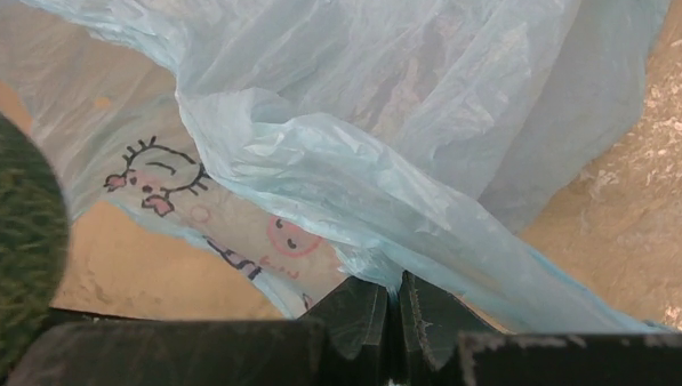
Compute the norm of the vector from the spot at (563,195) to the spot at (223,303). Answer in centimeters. My estimate is 28.4 cm.
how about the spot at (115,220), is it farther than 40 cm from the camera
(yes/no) Yes
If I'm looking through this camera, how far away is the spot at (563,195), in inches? Depth: 11.7 in.
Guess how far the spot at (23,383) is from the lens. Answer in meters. 0.035 m from the camera.
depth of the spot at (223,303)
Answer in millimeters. 429 mm, roughly.
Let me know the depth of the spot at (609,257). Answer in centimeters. Looks like 28.6 cm.
